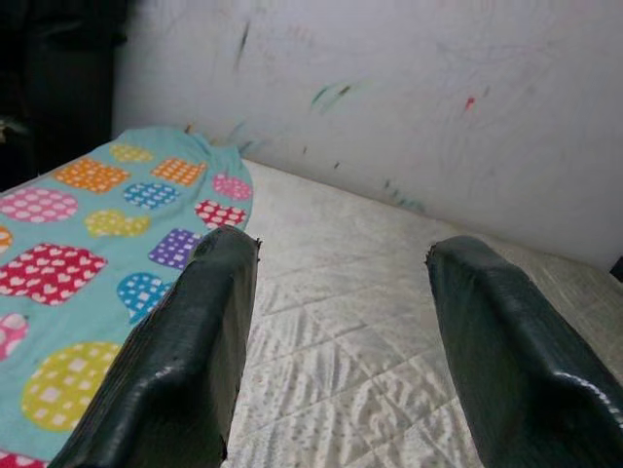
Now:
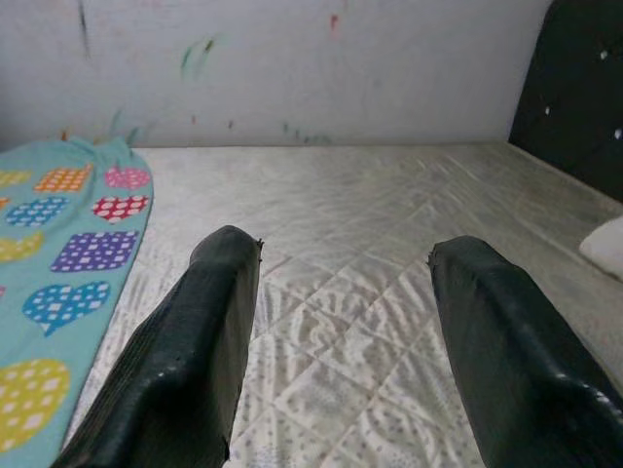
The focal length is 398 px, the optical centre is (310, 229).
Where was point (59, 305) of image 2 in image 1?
[148, 296]
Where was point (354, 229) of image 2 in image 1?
[433, 316]
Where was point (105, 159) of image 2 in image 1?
[218, 162]
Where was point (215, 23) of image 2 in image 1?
[357, 73]
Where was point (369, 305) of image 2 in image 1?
[434, 408]
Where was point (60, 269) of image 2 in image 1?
[156, 259]
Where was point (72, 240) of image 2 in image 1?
[172, 233]
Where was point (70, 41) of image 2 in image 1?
[226, 52]
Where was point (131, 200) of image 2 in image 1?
[231, 211]
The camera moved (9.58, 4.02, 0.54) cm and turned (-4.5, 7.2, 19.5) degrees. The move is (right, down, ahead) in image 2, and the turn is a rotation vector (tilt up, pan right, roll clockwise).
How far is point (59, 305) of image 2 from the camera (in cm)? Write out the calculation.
Same point in image 1: (148, 296)
Lens distortion: small
Without the rotation = (148, 296) rotated by (4.5, -7.2, -19.5) degrees = (119, 328)
Parallax in x = 119 - 59 = 60 px
Pixels from centre = 119 - 310 = -191 px
Depth = (focal length × move right - pixels from centre × move ahead) / parallax = (398 × 9.58 - (-191) × 0.54) / 60 = (3812.84 - (-103.14)) / 60 = 3915.98 / 60 = 65.3 cm
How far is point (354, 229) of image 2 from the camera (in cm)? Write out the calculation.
Same point in image 1: (433, 316)
Lens distortion: small
Without the rotation = (433, 316) rotated by (4.5, -7.2, -19.5) degrees = (396, 246)
Parallax in x = 396 - 354 = 42 px
Pixels from centre = 396 - 310 = 86 px
Depth = (focal length × move right - pixels from centre × move ahead) / parallax = (398 × 9.58 - 86 × 0.54) / 42 = (3812.84 - 46.44) / 42 = 3766.4 / 42 = 89.7 cm
